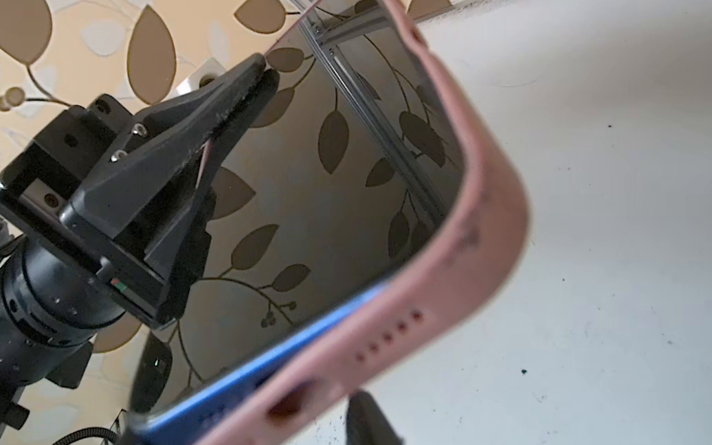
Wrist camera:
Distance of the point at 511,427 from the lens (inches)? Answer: around 12.4 inches
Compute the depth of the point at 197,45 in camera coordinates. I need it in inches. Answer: around 28.8 inches
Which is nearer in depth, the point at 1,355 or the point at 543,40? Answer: the point at 1,355
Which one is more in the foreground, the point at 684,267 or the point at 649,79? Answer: the point at 684,267
